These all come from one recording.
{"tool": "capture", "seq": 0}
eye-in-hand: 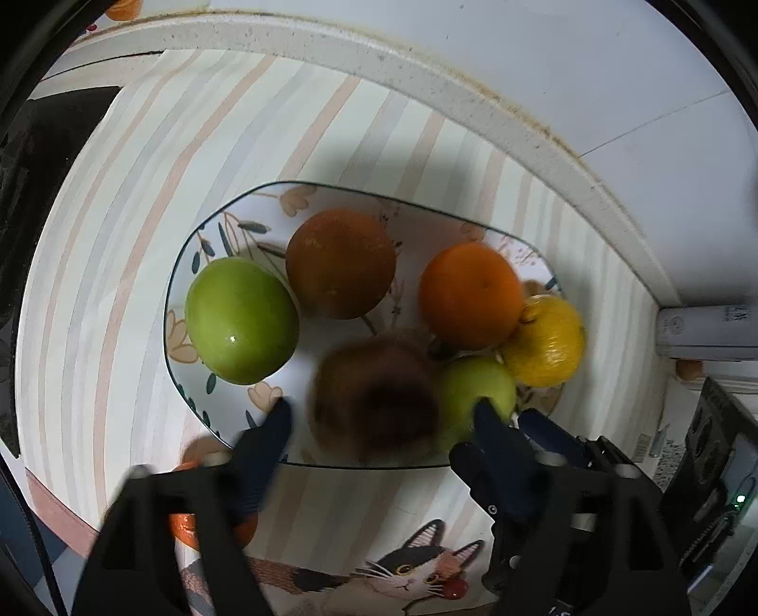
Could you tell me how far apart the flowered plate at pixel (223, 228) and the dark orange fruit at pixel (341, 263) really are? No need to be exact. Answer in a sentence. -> The distance from the flowered plate at pixel (223, 228) to the dark orange fruit at pixel (341, 263) is 79mm.
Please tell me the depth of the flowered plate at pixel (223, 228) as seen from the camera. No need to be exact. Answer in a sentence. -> The distance between the camera and the flowered plate at pixel (223, 228) comes out to 141mm.
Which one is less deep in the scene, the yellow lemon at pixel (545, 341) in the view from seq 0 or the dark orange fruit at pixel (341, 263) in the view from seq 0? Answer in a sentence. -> The nearer to the camera, of the yellow lemon at pixel (545, 341) in the view from seq 0 and the dark orange fruit at pixel (341, 263) in the view from seq 0, is the dark orange fruit.
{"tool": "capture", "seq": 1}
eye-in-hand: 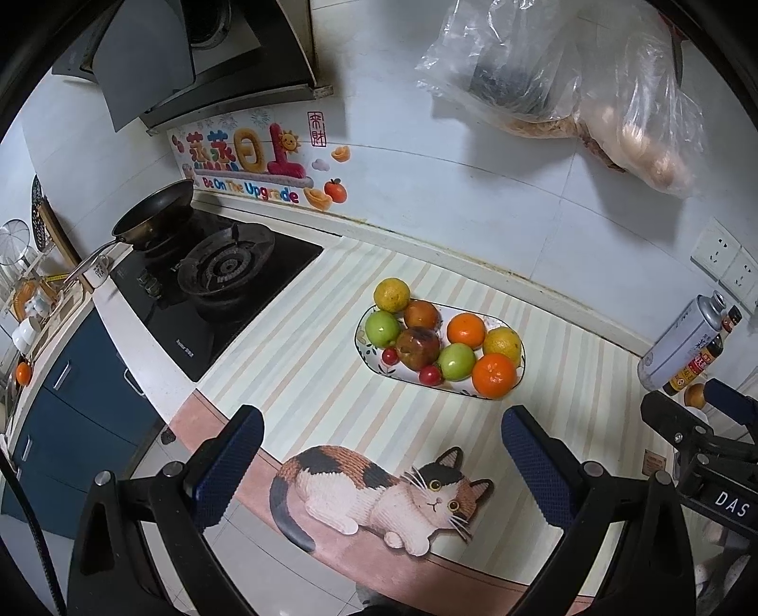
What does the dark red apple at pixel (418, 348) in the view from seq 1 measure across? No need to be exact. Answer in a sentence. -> From the image, the width of the dark red apple at pixel (418, 348) in the view from seq 1 is estimated at 65mm.
